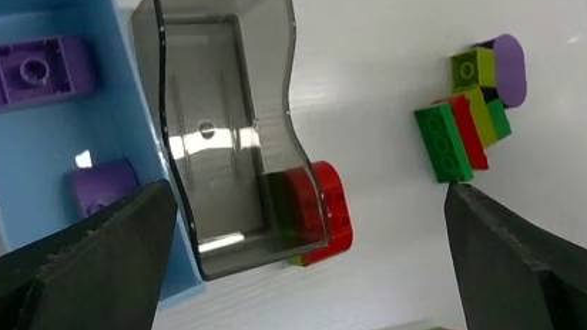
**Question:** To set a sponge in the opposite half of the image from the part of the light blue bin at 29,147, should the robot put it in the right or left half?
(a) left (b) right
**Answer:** b

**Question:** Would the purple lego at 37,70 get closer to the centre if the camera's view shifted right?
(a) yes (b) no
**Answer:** b

